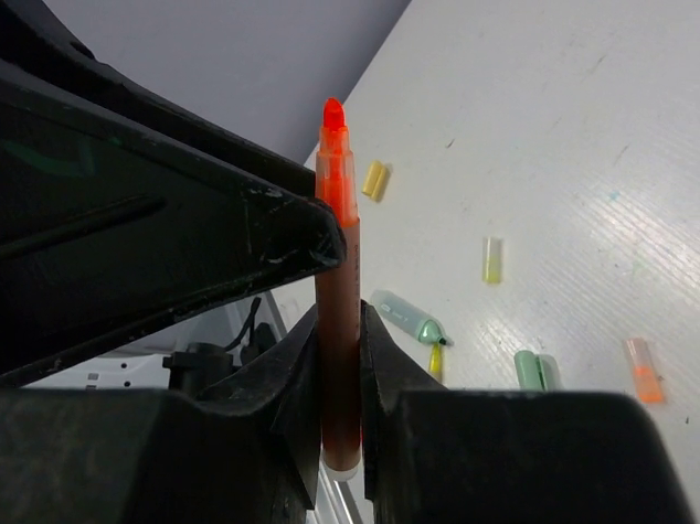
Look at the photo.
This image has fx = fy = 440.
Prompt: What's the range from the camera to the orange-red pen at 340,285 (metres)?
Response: Looks like 0.100 m.

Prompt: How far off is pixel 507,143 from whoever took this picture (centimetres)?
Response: Looks like 39.1 cm.

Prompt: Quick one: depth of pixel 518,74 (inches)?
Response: I'd estimate 15.8 in.

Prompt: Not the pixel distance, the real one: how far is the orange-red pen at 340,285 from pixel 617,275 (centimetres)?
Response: Best guess: 27.3 cm.

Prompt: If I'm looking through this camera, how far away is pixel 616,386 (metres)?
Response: Estimated at 0.280 m.

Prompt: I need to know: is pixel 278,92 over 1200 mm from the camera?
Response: no

